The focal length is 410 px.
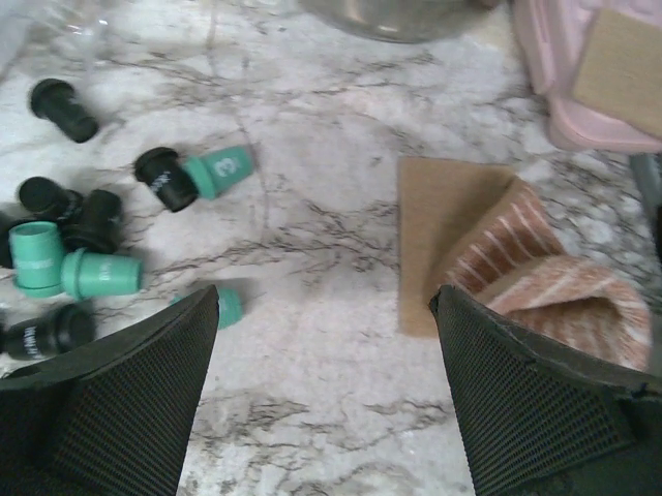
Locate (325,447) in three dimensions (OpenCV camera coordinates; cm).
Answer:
(-0.5, 13.3, 27.1)

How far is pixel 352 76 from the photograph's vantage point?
0.37m

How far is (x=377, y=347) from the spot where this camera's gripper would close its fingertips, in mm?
160

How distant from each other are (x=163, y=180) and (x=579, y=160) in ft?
1.17

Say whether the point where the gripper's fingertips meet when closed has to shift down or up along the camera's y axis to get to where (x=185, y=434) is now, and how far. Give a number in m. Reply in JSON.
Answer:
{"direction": "down", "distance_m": 0.036}

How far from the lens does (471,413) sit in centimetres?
11.4

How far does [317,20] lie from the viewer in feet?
1.28

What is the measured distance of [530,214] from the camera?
0.28 m

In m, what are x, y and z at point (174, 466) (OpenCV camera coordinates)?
(-0.043, 0.058, 0.108)

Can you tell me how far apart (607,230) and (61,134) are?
0.46 m

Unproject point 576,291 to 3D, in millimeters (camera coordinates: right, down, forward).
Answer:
(129, 22, 214)

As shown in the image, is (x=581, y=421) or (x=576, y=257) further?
(x=576, y=257)

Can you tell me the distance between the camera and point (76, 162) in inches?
12.60

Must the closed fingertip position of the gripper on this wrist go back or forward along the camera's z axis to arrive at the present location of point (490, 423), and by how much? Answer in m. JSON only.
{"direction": "back", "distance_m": 0.048}

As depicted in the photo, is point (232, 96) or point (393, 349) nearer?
point (393, 349)

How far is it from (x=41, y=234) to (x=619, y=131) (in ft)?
1.37

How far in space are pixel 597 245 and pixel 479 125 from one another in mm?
145

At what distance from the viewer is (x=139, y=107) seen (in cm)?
34.2

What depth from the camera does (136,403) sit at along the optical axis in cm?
8.7

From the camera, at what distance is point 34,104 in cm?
30.3

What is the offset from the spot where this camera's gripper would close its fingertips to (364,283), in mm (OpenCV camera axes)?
(29, 7, 161)

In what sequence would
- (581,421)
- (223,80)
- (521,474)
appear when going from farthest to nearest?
(223,80) > (521,474) > (581,421)

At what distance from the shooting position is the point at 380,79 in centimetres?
37.5

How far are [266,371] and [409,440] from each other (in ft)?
0.36

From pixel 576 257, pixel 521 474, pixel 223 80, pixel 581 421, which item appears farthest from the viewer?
pixel 223 80

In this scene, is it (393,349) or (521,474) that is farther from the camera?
(393,349)

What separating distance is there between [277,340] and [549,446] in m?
0.23
